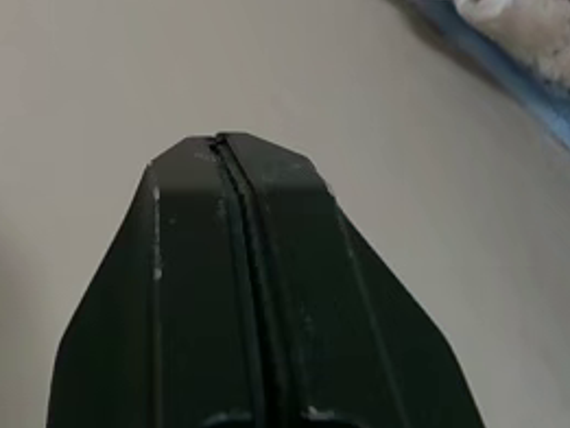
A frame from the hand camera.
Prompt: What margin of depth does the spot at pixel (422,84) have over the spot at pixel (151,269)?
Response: ~30 centimetres

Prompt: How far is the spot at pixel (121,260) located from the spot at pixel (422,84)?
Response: ~31 centimetres

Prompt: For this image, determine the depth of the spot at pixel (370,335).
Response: ~7 centimetres

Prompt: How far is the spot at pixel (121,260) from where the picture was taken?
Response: ~7 centimetres

